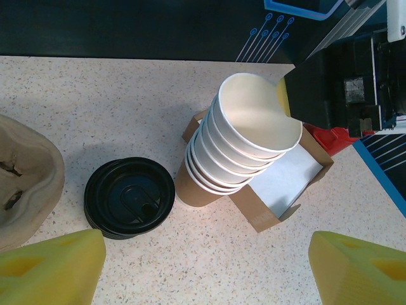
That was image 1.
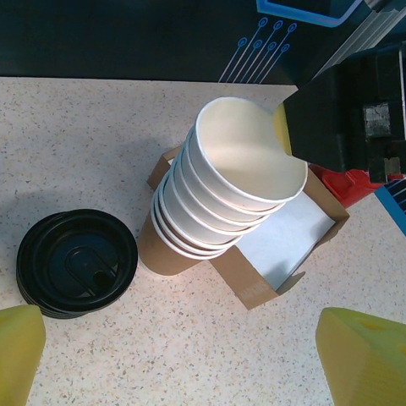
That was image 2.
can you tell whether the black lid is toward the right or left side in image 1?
left
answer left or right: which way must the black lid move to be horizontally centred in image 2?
right
